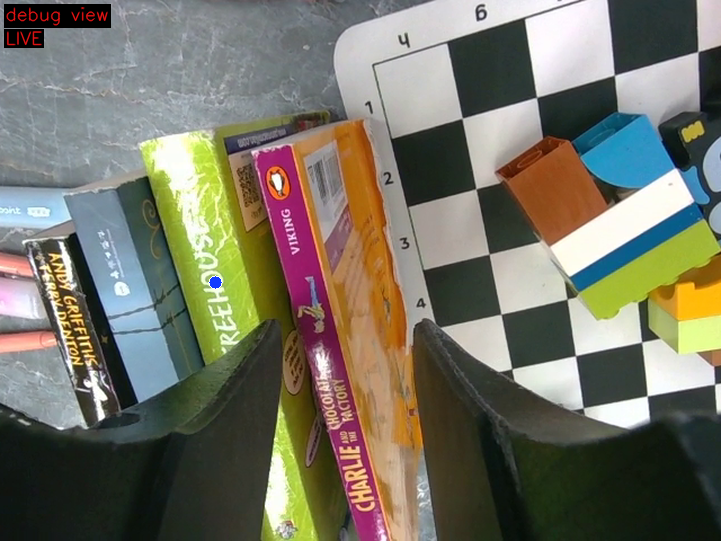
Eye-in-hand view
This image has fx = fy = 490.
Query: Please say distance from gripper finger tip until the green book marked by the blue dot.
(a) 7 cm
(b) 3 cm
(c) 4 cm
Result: c
